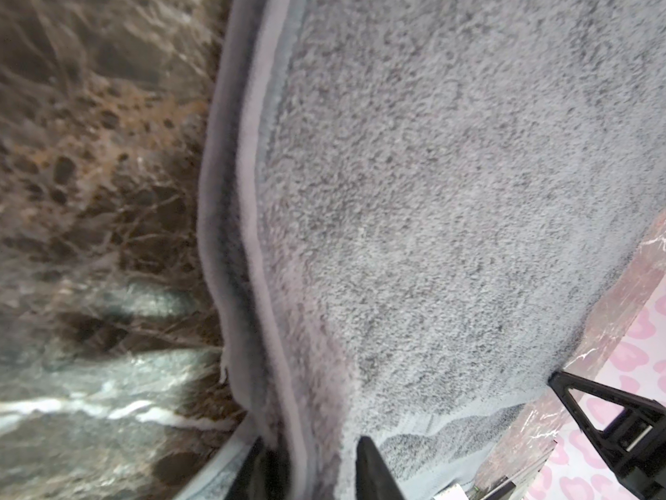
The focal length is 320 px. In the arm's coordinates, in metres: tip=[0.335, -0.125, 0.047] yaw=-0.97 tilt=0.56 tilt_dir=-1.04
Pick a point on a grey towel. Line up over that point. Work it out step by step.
Grey towel: pixel (462, 151)
Spot straight below the gripper: (255, 368)
Error right in the image: about 0.064 m
Error up in the image: about 0.072 m
Image right, in the arm's axes = (cos(yaw), sin(yaw)) = (cos(-0.97), sin(-0.97)) = (0.565, -0.825)
Image up, in the arm's axes = (-sin(yaw), cos(yaw)) = (0.825, 0.565)
Move = error right * image right + error up * image up = 0.064 * (0.565, -0.825) + 0.072 * (0.825, 0.565) = (0.096, -0.012) m
Target = tip + move = (0.335, -0.125) + (0.096, -0.012) = (0.431, -0.137) m
Length of the move = sqrt(0.096^2 + (-0.012)^2) = 0.097 m
Already lined up (within 0.02 m)? 0.097 >= 0.02, so no
